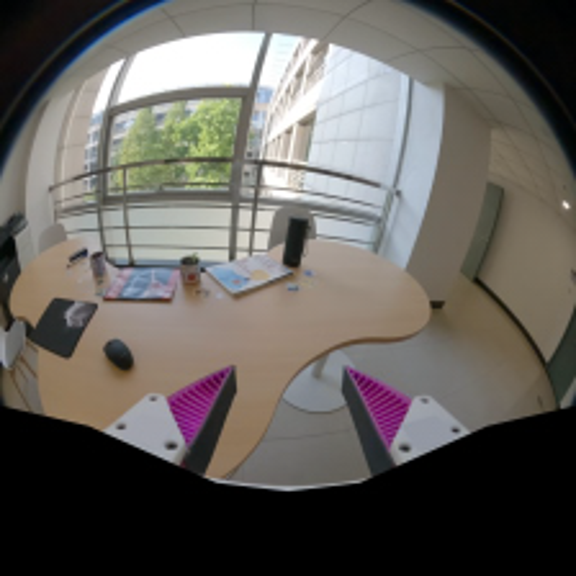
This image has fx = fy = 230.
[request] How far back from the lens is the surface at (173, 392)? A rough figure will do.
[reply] The camera is 40cm from the surface at (173, 392).
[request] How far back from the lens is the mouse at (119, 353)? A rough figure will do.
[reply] The camera is 40cm from the mouse at (119, 353).
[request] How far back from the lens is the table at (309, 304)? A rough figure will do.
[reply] The camera is 75cm from the table at (309, 304).
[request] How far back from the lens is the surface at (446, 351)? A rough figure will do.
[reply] The camera is 176cm from the surface at (446, 351).
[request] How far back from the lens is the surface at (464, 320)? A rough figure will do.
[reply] The camera is 228cm from the surface at (464, 320).
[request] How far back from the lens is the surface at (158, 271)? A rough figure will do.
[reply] The camera is 76cm from the surface at (158, 271).
